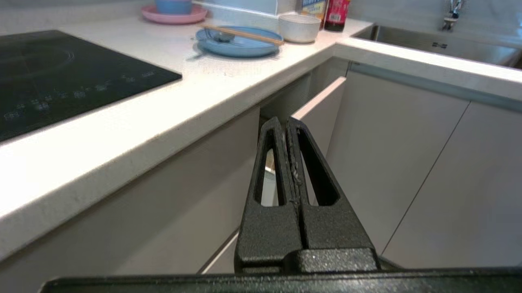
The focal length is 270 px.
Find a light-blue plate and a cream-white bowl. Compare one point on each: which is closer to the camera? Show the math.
Light-blue plate: at (245, 49), depth ≈ 52.9 cm
Cream-white bowl: at (299, 27), depth ≈ 65.3 cm
Depths: 52.9 < 65.3
Closer to the camera: light-blue plate
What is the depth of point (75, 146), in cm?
26.5
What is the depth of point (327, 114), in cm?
68.2
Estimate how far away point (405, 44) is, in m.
1.050
